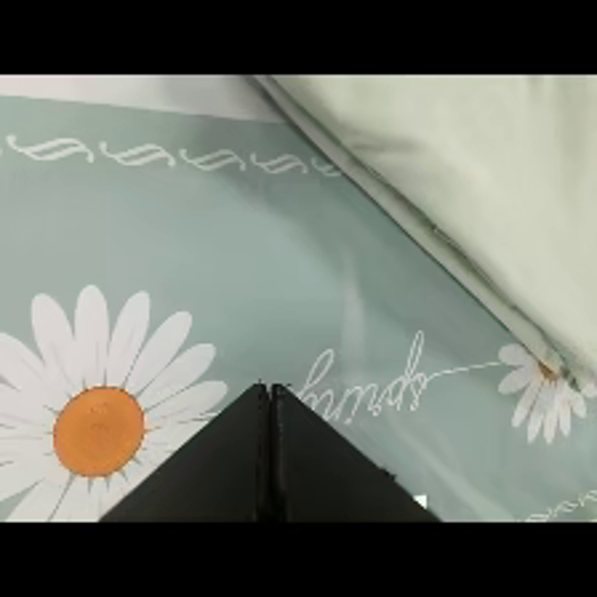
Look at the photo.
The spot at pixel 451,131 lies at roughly 0.359m from the camera.
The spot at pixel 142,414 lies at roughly 0.269m from the camera.
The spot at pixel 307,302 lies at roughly 0.313m from the camera.
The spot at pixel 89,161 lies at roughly 0.251m from the camera.
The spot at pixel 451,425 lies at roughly 0.375m from the camera.
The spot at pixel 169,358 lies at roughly 0.274m from the camera.
